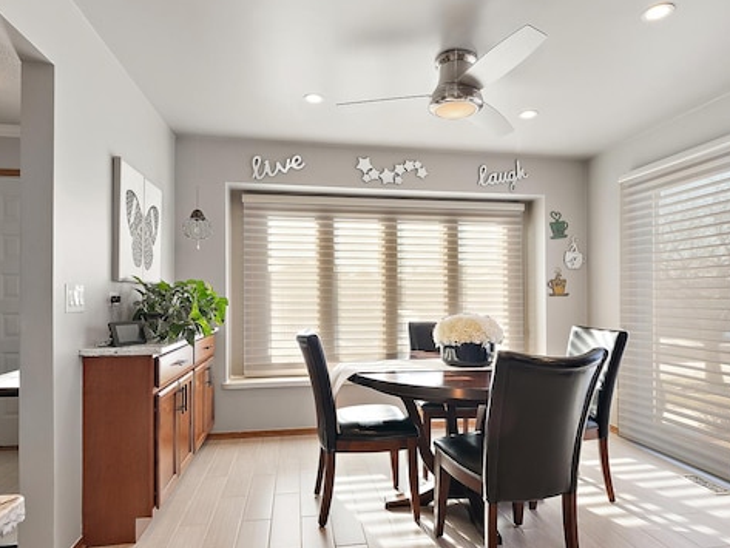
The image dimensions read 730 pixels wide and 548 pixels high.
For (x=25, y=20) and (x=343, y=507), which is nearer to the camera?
(x=25, y=20)

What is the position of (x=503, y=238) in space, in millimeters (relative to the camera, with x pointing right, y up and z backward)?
(1368, 346, -4691)

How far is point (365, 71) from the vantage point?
2.83m

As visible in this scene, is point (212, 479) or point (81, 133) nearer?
point (81, 133)

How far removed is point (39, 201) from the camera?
2.04m

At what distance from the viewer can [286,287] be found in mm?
4341

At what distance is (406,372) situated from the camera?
8.33 ft

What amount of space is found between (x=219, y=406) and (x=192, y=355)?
99cm

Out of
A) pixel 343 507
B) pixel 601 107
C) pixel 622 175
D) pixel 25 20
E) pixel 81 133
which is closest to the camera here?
pixel 25 20

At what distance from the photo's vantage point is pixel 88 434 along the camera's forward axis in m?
2.34

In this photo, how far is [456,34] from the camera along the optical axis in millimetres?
2438

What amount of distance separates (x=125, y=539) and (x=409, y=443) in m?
1.47

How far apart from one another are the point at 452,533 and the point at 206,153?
3352mm

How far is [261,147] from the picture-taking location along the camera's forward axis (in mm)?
4115

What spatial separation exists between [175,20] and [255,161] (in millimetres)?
1754

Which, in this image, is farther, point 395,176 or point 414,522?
point 395,176

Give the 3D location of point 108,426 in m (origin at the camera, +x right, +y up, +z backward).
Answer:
(-1.25, -0.75, -2.36)

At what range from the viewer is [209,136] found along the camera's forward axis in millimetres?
4049

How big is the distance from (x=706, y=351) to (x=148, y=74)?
4011 millimetres

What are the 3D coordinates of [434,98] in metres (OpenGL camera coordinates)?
(0.37, 0.93, -2.55)

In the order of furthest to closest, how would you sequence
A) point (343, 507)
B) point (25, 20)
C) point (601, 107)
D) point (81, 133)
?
point (601, 107) > point (343, 507) > point (81, 133) > point (25, 20)

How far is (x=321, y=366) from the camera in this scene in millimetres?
2447

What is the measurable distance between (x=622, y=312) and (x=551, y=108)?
1843 millimetres
